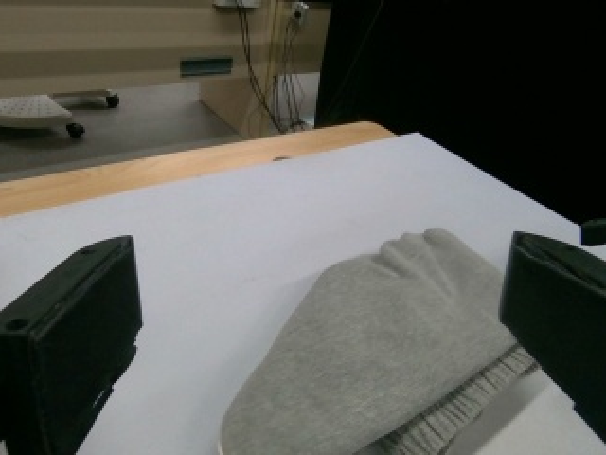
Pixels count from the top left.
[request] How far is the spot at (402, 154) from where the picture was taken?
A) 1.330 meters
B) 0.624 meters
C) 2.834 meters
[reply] B)
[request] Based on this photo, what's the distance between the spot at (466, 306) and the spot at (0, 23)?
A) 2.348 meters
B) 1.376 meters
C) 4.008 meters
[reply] B)
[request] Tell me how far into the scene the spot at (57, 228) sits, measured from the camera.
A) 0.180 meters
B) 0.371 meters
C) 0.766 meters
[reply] B)
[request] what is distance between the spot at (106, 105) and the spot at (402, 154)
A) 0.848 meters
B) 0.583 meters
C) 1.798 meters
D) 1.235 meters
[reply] C)
